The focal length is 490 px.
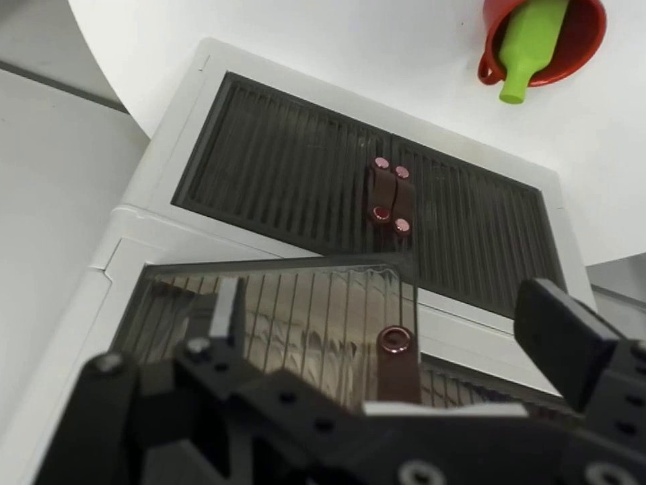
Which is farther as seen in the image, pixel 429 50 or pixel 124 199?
pixel 429 50

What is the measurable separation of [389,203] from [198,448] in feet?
1.262

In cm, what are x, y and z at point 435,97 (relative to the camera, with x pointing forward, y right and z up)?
(57.4, 12.7, 16.5)

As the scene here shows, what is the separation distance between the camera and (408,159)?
0.545 metres

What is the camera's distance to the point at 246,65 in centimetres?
54.1

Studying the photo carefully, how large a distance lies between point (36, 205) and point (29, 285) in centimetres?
13.6

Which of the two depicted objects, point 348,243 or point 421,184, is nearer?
point 348,243

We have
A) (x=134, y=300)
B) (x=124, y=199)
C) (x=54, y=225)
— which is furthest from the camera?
(x=54, y=225)

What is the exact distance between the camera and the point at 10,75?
2.693 feet

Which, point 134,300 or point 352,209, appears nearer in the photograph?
point 134,300

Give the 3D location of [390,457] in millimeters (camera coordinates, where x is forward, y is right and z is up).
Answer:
(76, 10, -33)

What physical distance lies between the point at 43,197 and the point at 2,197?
0.054 meters

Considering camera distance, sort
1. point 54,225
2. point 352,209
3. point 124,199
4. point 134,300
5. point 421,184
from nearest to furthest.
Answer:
point 134,300, point 124,199, point 352,209, point 421,184, point 54,225

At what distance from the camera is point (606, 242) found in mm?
707

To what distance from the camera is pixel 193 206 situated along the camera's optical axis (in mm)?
406

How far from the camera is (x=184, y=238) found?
0.387m

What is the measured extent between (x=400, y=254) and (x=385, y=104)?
21.8 centimetres

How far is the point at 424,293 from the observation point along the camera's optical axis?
43.4cm

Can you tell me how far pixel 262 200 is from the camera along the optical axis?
0.437 meters

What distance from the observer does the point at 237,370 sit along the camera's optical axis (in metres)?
0.106

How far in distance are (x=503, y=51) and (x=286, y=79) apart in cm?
22.4

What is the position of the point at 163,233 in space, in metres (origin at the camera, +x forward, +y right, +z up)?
(0.384, -0.127, 0.007)

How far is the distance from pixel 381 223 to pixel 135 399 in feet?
1.264
